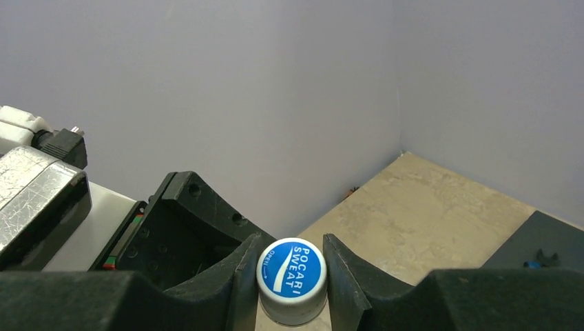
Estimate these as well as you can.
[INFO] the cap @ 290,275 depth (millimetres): 122
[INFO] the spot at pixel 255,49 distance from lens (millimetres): 560
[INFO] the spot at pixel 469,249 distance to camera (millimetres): 632
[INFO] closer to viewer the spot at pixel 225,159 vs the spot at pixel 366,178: spot at pixel 225,159
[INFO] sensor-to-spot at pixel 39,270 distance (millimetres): 123
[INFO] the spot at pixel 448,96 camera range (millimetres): 704
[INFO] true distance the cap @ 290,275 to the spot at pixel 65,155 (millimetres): 103
